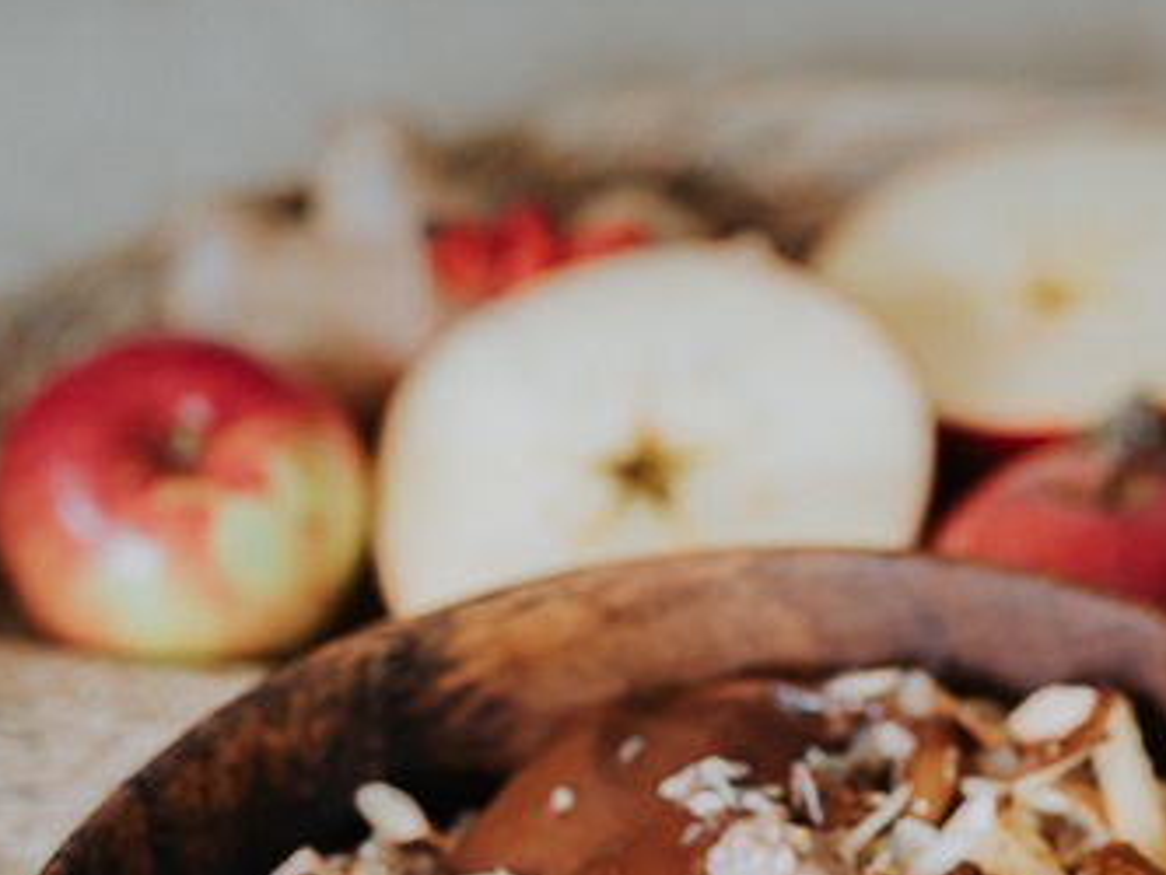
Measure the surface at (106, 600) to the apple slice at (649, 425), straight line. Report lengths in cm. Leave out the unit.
6.7
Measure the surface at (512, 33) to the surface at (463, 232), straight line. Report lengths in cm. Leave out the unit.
11.8
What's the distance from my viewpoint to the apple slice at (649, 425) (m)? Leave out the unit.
0.501
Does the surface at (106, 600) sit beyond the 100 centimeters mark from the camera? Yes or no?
no
